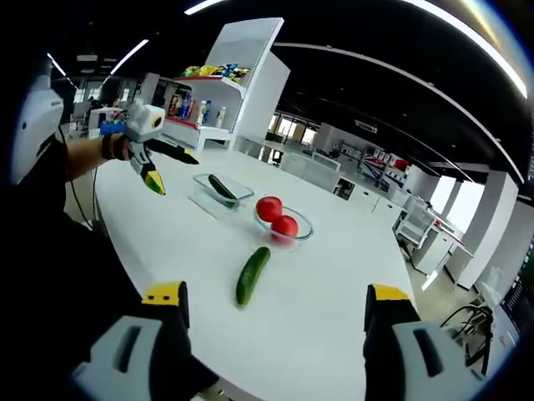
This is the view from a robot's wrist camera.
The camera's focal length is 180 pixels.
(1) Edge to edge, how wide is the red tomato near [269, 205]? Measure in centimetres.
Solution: 6.5 centimeters
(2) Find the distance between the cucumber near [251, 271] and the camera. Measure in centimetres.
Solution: 30.2 centimeters
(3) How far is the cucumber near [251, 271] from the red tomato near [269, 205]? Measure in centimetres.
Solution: 17.9 centimeters
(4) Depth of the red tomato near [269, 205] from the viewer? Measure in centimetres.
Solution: 43.2 centimeters
